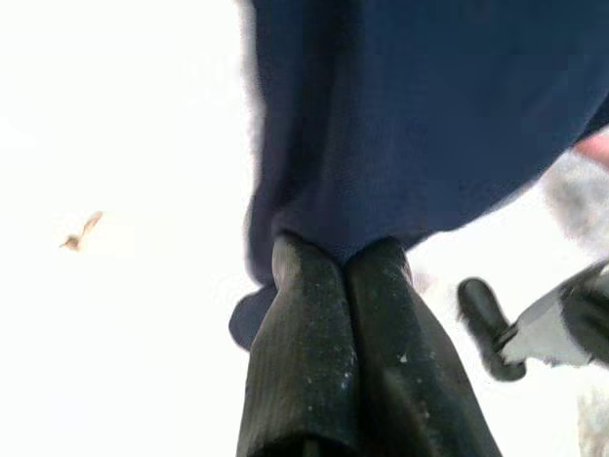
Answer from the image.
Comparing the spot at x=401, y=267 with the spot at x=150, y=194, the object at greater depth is the spot at x=150, y=194.
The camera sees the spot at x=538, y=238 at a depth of 76.1 centimeters.
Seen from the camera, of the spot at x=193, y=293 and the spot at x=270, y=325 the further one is the spot at x=193, y=293.
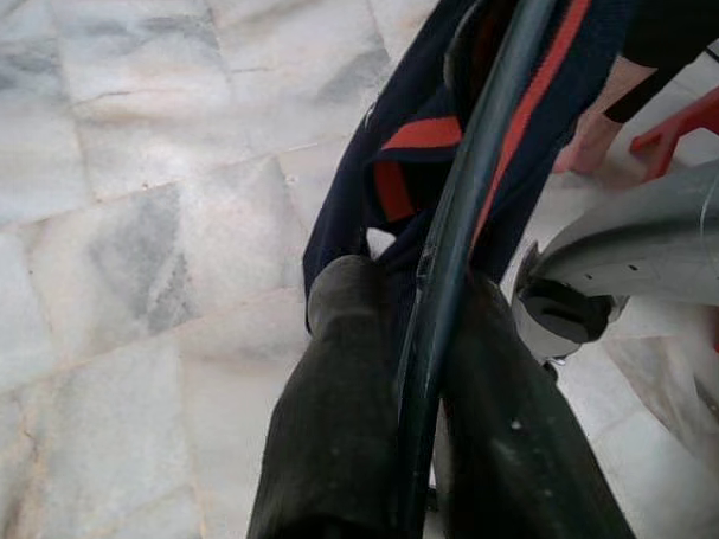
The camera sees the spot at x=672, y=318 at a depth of 87.8 centimeters.
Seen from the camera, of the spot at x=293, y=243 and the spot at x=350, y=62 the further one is the spot at x=350, y=62.
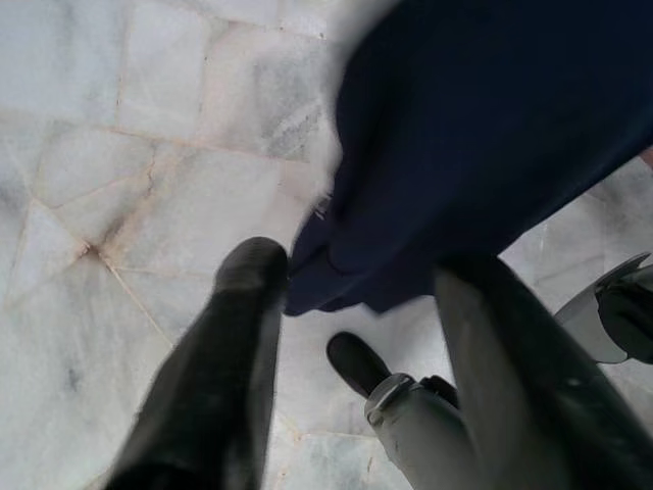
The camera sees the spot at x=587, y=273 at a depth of 76.3 centimeters.
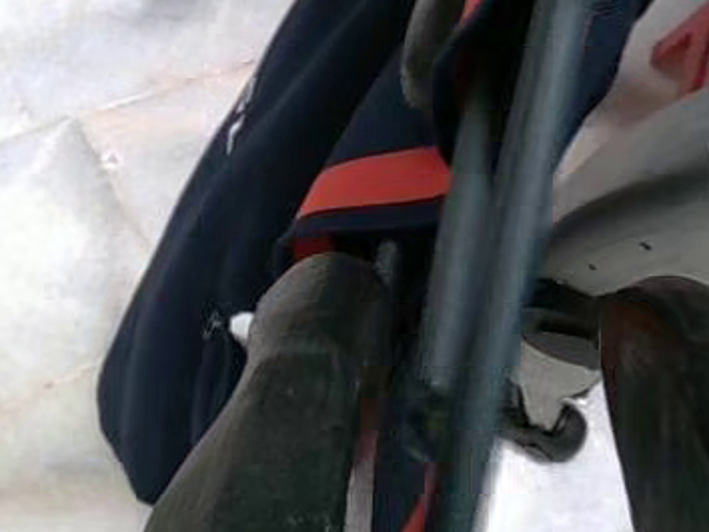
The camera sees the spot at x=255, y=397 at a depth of 6.8 centimeters.
